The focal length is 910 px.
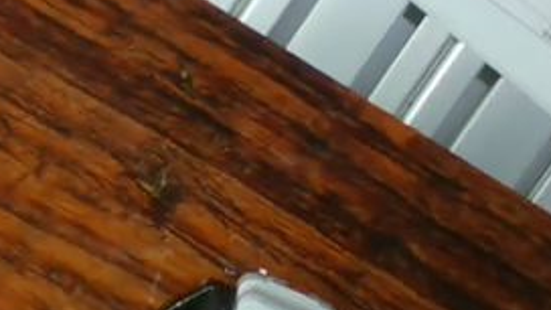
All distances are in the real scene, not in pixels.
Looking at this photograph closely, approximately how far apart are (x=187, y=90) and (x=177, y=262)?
0.070 metres

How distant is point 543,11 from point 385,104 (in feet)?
0.242

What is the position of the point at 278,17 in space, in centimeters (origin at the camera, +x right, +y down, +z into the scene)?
(0.1, -5.6, 37.0)

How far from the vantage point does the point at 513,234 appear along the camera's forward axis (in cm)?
37.4

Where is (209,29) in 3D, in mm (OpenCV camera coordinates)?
(-26, -50, 368)

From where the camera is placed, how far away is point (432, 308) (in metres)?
0.374

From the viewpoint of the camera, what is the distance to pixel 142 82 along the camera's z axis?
36.8cm

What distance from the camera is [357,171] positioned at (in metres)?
0.372

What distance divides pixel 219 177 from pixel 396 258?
7.9cm

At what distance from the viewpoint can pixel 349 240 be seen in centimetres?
37.3

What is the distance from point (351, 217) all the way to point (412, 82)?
6.1cm

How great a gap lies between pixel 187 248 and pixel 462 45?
0.456 ft

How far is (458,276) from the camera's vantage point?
1.227ft

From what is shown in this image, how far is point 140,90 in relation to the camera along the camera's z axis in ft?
1.209

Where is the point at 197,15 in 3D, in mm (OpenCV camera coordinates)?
(-31, -56, 368)

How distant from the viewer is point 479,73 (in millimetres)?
373

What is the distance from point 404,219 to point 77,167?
0.440 ft

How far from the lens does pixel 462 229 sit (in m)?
0.373
